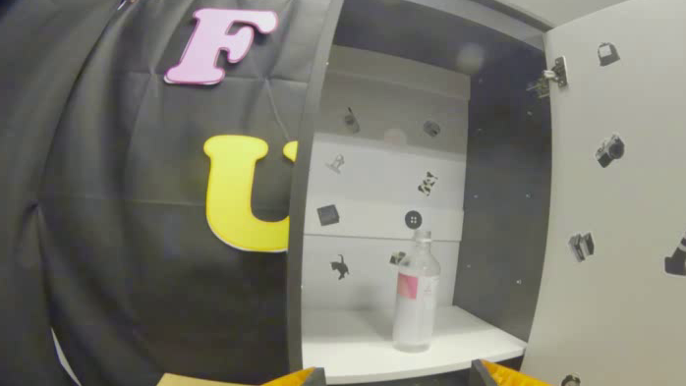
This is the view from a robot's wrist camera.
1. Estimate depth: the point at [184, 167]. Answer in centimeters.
75.2 centimeters
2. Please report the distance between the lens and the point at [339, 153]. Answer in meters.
0.642 meters
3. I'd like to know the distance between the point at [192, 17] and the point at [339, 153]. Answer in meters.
0.809 meters
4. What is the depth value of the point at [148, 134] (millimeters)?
737 millimeters
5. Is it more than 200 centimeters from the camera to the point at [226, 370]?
nope
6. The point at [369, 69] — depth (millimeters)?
666 millimeters
